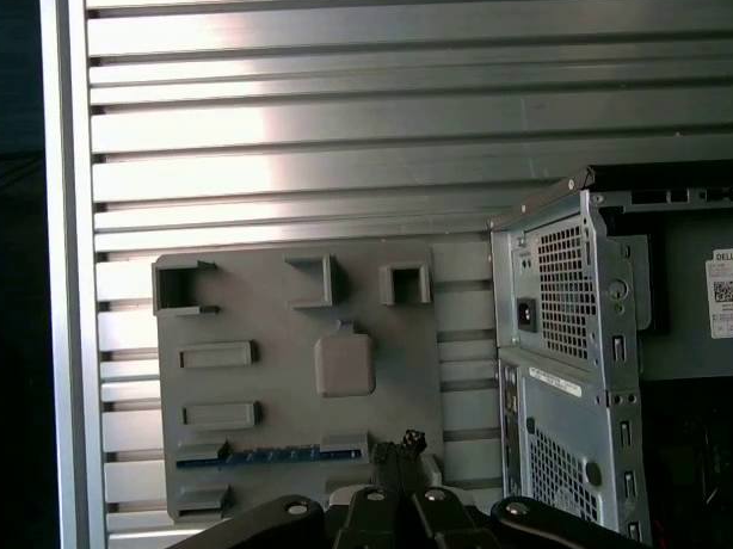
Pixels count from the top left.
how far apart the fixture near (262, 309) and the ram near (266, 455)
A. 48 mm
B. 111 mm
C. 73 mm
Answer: B
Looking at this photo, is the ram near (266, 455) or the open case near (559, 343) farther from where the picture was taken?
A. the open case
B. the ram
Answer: B
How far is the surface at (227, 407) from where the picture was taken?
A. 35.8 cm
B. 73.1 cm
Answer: A
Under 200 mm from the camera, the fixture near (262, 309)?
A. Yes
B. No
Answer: B
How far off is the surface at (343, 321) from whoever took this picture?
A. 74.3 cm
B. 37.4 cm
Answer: B
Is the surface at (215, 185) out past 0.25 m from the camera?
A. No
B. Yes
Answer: B
